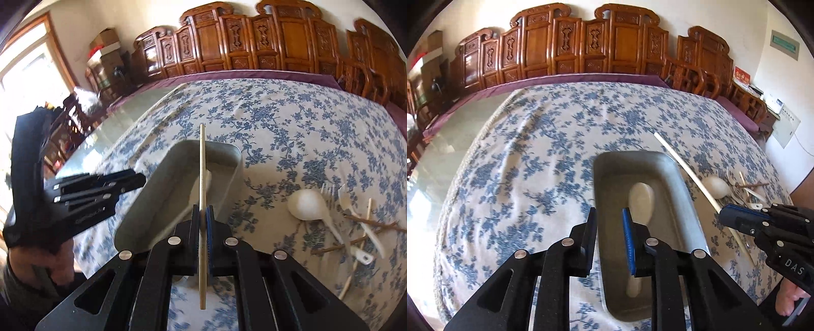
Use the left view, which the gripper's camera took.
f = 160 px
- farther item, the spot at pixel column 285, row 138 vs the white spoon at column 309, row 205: the spot at pixel column 285, row 138
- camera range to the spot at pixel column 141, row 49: 51.3 inches
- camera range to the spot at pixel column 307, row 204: 6.8 inches
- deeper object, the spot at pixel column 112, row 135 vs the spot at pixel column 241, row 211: the spot at pixel column 112, row 135
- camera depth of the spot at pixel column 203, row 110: 17.5 inches
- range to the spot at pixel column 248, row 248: 2.9 inches
